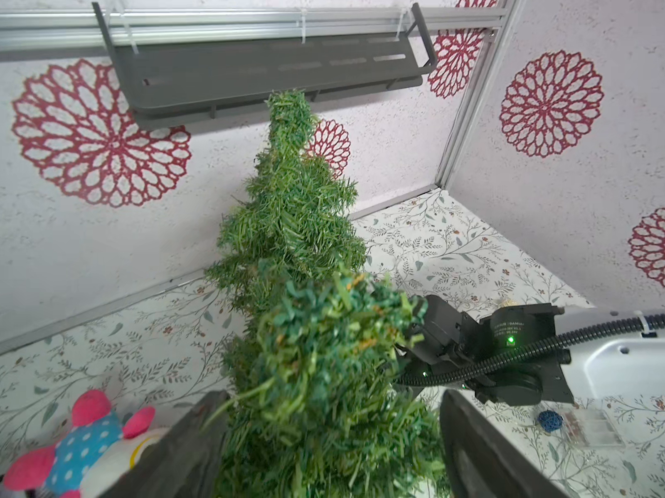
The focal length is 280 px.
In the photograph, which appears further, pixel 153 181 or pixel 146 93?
pixel 153 181

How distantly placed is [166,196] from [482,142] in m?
0.812

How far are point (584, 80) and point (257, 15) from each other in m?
0.654

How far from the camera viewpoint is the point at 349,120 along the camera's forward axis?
60.1cm

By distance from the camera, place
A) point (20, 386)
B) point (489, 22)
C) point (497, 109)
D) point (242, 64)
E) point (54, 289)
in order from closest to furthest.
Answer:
point (242, 64) → point (20, 386) → point (54, 289) → point (489, 22) → point (497, 109)

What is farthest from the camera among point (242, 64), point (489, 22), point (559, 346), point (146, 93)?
point (489, 22)

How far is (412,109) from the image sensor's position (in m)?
0.685

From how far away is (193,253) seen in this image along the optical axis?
605mm

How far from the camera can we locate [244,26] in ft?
1.239

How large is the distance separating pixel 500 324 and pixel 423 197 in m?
0.569

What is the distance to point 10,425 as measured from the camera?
0.417 metres

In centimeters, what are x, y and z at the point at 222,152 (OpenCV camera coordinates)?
(-19.7, -16.2, 50.6)

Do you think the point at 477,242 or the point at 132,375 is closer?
the point at 132,375

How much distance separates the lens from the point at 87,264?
510 mm

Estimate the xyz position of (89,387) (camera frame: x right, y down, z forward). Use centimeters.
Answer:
(-38.5, 20.8, 45.5)

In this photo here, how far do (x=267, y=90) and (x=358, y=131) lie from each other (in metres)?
0.303

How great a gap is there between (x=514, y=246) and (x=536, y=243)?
0.119 meters

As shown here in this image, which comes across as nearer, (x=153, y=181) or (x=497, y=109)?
(x=153, y=181)

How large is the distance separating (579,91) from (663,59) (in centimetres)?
12.0

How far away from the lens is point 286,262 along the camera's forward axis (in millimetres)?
357

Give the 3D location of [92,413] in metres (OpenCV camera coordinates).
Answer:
(-0.315, 0.203, 0.377)

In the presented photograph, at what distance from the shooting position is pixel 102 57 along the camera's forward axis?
35.8 cm

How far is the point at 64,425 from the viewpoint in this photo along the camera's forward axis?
0.420 metres
